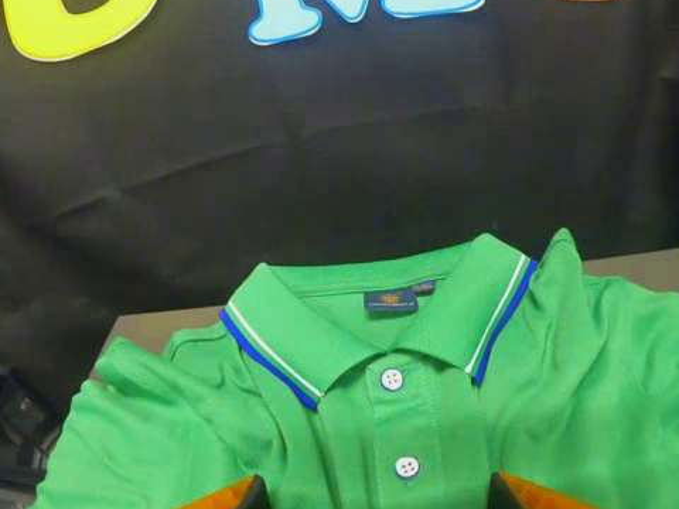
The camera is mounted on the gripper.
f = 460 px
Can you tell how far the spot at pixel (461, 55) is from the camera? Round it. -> Close to 0.63 m.
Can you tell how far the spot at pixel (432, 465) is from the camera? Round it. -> Close to 0.15 m.
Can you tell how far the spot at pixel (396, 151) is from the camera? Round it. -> Close to 0.72 m.
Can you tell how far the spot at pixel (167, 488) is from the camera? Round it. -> Close to 0.16 m.
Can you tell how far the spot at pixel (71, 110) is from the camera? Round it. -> Close to 0.63 m.
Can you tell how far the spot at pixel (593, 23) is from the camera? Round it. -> Close to 0.58 m.
